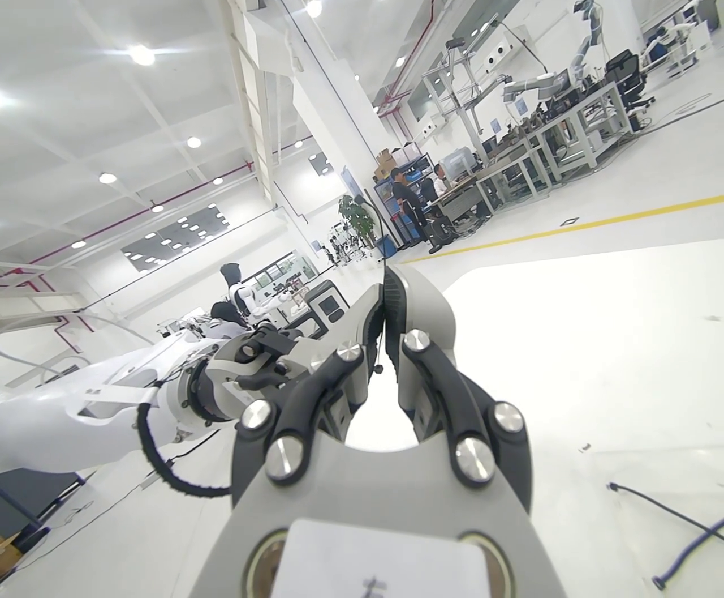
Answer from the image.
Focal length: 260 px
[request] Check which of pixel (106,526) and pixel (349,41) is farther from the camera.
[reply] pixel (349,41)
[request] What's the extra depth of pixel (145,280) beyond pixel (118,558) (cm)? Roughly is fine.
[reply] 390
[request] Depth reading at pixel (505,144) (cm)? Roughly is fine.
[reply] 400
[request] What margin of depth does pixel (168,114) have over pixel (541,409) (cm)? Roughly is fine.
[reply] 424
